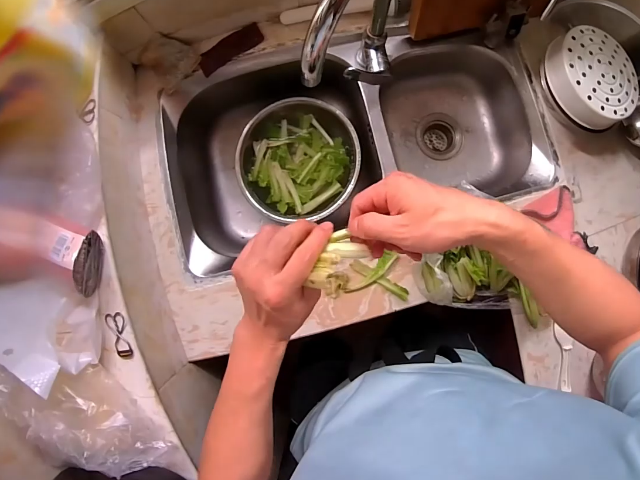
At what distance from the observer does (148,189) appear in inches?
25.35

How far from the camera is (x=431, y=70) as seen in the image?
0.714m

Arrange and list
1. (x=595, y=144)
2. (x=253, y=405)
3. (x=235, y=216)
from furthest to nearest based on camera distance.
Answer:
(x=235, y=216)
(x=595, y=144)
(x=253, y=405)

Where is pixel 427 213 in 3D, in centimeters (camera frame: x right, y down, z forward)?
(8.4, -2.1, 27.6)

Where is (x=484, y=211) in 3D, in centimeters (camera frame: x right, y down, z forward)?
(13.3, -2.2, 27.0)

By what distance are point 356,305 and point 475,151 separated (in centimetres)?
45.0

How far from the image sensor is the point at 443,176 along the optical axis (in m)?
0.768

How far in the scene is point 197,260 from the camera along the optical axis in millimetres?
617

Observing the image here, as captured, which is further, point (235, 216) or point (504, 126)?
point (235, 216)

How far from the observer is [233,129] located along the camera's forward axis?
808 millimetres

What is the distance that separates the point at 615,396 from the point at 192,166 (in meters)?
0.849

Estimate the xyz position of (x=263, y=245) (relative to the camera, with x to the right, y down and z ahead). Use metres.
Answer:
(-0.051, 0.005, 0.321)

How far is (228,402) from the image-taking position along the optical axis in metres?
0.351

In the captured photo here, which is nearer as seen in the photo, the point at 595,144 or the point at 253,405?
the point at 253,405

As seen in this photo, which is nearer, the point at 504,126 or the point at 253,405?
the point at 253,405

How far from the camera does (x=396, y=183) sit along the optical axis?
0.952 feet

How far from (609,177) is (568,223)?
0.521ft

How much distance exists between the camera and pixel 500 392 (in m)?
0.291

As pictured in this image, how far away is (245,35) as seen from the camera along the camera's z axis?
1.962 ft

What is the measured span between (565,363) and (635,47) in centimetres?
65.2

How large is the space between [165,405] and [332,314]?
329 mm

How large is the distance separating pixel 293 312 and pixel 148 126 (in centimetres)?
53.1

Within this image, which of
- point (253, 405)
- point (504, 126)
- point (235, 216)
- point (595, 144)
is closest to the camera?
point (253, 405)
